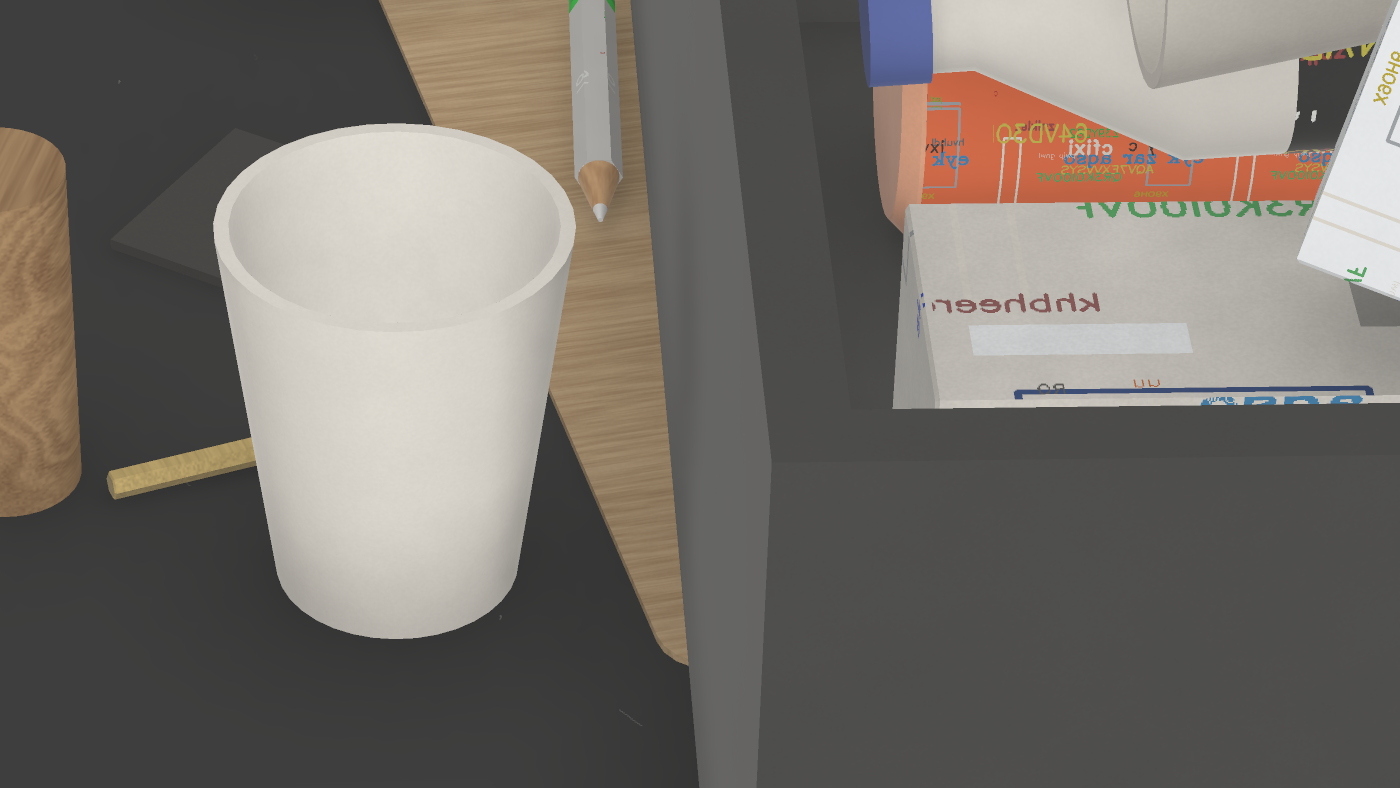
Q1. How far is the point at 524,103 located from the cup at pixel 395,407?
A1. 8.4 inches

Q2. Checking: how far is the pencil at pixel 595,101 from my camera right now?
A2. 47.5 inches

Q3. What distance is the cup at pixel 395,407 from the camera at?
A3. 40.3 inches

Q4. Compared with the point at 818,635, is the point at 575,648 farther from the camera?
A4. Yes

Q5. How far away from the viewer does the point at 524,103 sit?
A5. 48.2 inches

